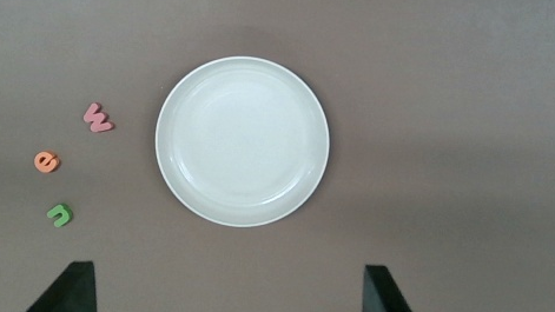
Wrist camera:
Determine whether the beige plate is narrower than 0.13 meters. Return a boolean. false
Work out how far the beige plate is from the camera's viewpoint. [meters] 0.538
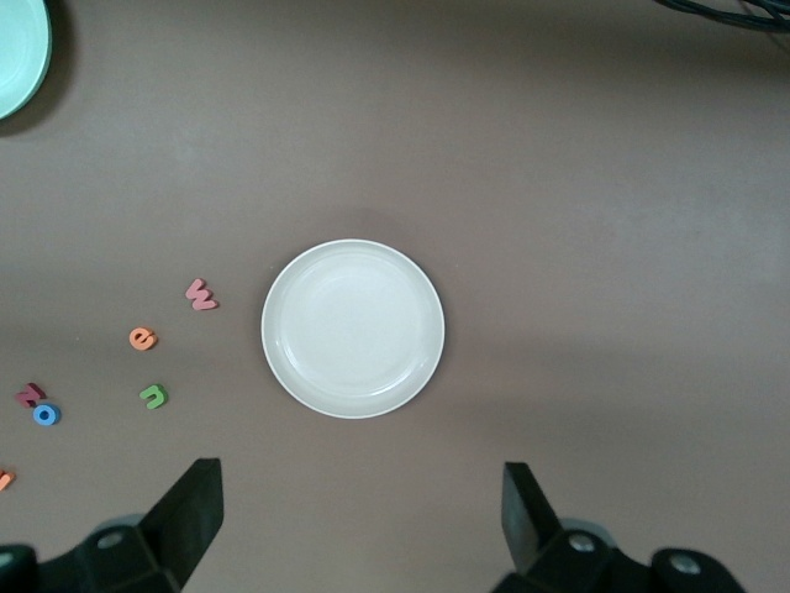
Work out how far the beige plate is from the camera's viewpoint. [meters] 0.537
